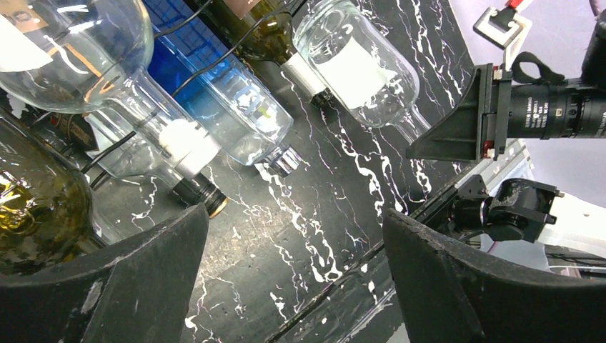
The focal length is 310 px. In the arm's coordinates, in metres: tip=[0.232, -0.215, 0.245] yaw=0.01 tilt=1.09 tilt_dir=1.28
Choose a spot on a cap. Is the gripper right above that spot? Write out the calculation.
Cap: pixel (196, 191)
Spot straight below the gripper: (195, 213)
Offset right in the image ≈ -0.012 m
Offset up in the image ≈ 0.020 m
Image right, in the arm's axes = (cos(yaw), sin(yaw)) = (cos(0.01), sin(0.01)) = (1.000, 0.010)
Image up, in the arm's axes = (-sin(yaw), cos(yaw)) = (-0.010, 1.000)
Move = offset right × image right + offset up × image up = -0.012 × (1.000, 0.010) + 0.020 × (-0.010, 1.000) = (-0.012, 0.020) m
Target = tip + move = (0.232, -0.215) + (-0.012, 0.020) = (0.220, -0.195) m
Distance to move = √((-0.012)² + 0.020²) = 0.023 m
Lined up (within 0.02 m)? 0.023 ≥ 0.02, so no
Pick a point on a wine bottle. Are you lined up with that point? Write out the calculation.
Wine bottle: pixel (47, 232)
Spot straight below the gripper: (195, 213)
Offset right in the image ≈ -0.105 m
Offset up in the image ≈ -0.012 m
Image right, in the arm's axes = (cos(yaw), sin(yaw)) = (cos(0.01), sin(0.01)) = (1.000, 0.010)
Image up, in the arm's axes = (-sin(yaw), cos(yaw)) = (-0.010, 1.000)
Move = offset right × image right + offset up × image up = -0.105 × (1.000, 0.010) + (-0.012) × (-0.010, 1.000) = (-0.105, -0.013) m
Target = tip + move = (0.232, -0.215) + (-0.105, -0.013) = (0.127, -0.228) m
Distance to move = √((-0.105)² + (-0.013)²) = 0.106 m
Lined up (within 0.02 m)? 0.106 ≥ 0.02, so no
